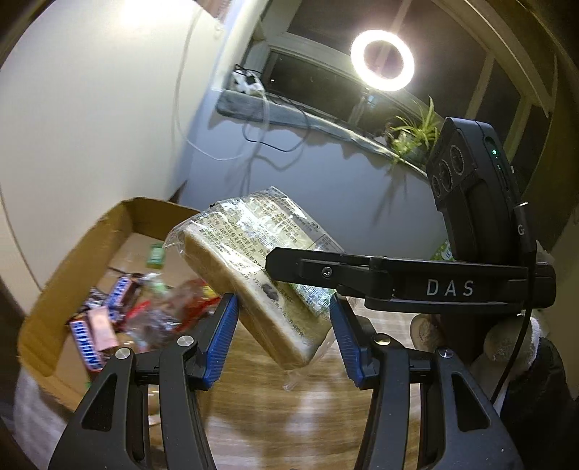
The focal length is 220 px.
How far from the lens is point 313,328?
12.0 centimetres

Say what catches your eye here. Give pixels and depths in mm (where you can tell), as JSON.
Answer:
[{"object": "ring light", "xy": [383, 60]}, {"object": "fuzzy sleeve", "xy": [507, 344]}, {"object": "wooden table", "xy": [290, 416], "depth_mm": 163}, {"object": "plant", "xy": [416, 134], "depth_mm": 633}, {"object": "open cardboard box", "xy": [72, 268]}]

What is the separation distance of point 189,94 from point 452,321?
0.613 m

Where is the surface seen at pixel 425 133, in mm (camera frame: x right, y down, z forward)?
(546, -417, 670)

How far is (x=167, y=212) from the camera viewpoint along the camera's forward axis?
264mm

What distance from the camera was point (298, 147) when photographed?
0.653m

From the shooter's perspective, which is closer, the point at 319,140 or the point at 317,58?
the point at 319,140

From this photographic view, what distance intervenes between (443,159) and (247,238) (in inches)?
5.68

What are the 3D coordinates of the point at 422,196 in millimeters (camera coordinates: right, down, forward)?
(544, -175, 754)

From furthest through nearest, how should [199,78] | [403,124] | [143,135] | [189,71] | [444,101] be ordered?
1. [444,101]
2. [403,124]
3. [199,78]
4. [189,71]
5. [143,135]

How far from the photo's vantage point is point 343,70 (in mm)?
1039

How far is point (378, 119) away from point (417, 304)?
60.46 inches

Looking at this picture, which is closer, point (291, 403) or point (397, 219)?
point (291, 403)

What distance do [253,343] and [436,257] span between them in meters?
1.009

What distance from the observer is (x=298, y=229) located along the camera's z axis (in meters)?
0.153

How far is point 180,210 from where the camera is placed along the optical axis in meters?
0.265

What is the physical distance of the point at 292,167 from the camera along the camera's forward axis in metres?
0.692

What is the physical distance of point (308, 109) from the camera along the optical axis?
122.5 cm
